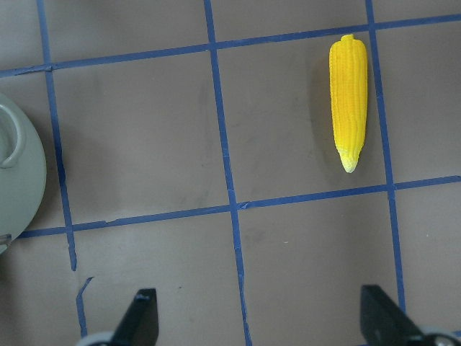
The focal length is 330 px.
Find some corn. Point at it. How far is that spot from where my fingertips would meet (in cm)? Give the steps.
Where the fingertips would meet: pixel (256, 294), depth ≈ 16.0 cm
Corn: pixel (348, 52), depth ≈ 44.6 cm
Ahead = object depth − fingertip depth = 44.6 − 16.0 = 28.6 cm
Right of the fingertips ≈ 14.4 cm
Down from the fingertips ≈ -22.1 cm
Straight-line distance = √(ahead² + right² + down²) = √(28.6² + 14.4² + (-22.1)²) = 38.9 cm
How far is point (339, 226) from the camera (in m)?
0.498
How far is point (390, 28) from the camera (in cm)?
48.9
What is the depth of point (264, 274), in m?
0.499
